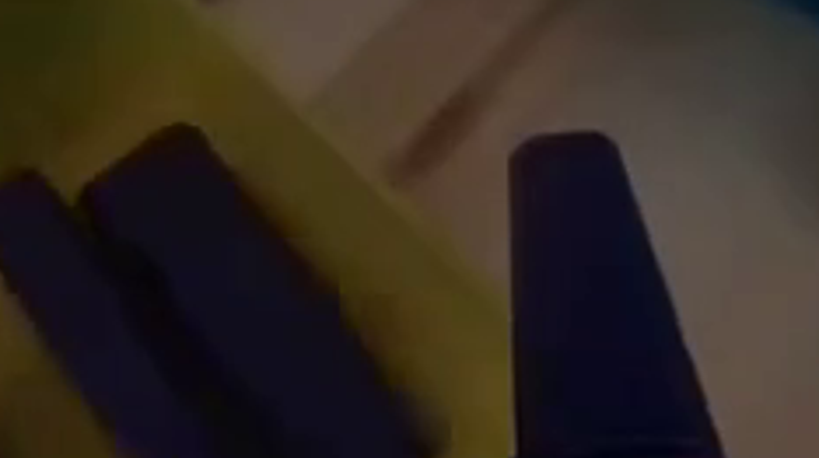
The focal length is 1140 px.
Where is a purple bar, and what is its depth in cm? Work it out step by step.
Location: (169, 204)
Endpoints: (212, 363), (317, 281)
Size in the image = sqrt((317 - 212)^2 + (363 - 281)^2) = 133 px
Real size ≈ 2.3 cm
Depth = focal length * real size / size in the image = 1140 * 2.3 / 133 = 19.7 cm
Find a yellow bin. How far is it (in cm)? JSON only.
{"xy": [12, 50], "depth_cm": 19.8}
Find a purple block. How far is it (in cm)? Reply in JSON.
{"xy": [22, 222], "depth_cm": 19.2}
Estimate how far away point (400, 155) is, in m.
0.214
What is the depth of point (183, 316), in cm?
19.5
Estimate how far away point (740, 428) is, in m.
0.215
